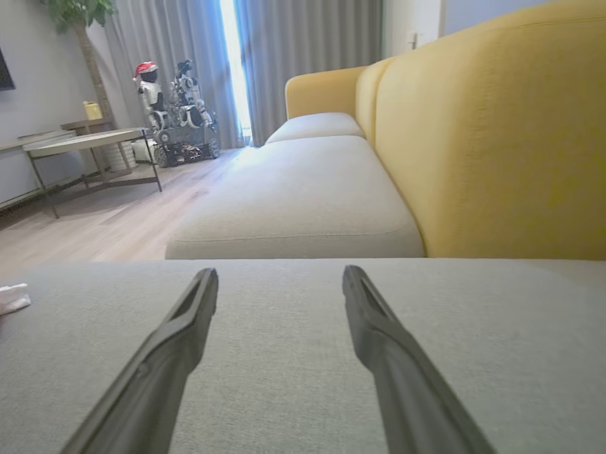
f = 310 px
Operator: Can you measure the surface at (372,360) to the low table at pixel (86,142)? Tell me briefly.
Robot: That's roughly 239.0 cm.
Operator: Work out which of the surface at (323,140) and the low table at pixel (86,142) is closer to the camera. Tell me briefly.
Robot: That's the surface at (323,140).
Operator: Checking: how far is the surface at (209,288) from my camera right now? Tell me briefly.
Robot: Looks like 9.7 cm.
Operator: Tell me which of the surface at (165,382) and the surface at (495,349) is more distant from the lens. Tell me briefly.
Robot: The surface at (495,349), it's more distant.
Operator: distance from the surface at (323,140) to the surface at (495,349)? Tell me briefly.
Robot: I get 129.1 cm.
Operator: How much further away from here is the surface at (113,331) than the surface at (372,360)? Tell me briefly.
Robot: Around 24.4 cm deeper.
